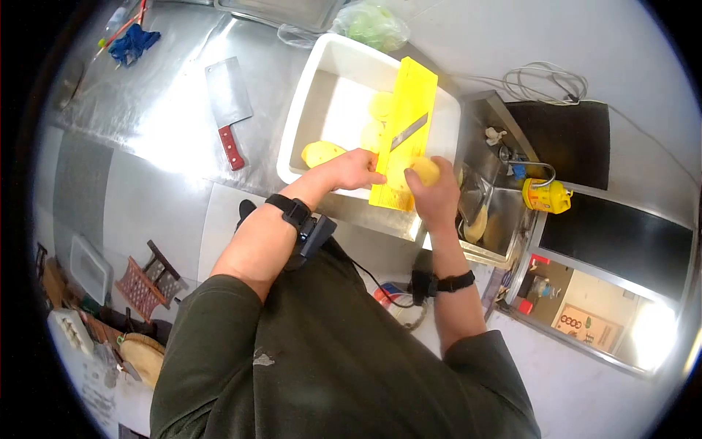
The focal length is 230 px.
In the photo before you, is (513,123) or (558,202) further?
(558,202)

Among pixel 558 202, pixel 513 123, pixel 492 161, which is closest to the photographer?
pixel 513 123

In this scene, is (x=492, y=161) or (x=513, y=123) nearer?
(x=513, y=123)

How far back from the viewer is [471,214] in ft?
3.704

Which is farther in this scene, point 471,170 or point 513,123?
point 471,170

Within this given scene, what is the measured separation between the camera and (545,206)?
0.967 meters

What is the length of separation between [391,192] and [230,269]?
334 mm

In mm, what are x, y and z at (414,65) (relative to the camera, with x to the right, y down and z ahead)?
(87, -348, 411)

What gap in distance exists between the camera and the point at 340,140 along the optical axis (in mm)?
523

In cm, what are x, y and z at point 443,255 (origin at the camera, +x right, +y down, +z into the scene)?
(11.5, 5.9, 36.6)

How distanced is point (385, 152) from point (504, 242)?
1.380 meters

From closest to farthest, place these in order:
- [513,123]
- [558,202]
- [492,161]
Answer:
[513,123] → [558,202] → [492,161]

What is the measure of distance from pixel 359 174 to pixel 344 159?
0.036 m

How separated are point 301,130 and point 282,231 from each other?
0.277m

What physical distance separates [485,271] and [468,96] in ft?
3.602

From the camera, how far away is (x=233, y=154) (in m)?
0.379

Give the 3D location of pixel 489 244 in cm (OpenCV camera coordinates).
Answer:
(75.4, 15.8, 135.2)

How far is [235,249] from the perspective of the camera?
22.6 centimetres

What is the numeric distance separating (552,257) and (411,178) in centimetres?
156.6

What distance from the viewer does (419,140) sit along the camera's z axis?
0.462 m

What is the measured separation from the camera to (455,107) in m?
0.530

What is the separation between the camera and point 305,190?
1.017ft

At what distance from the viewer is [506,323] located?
105.7 centimetres
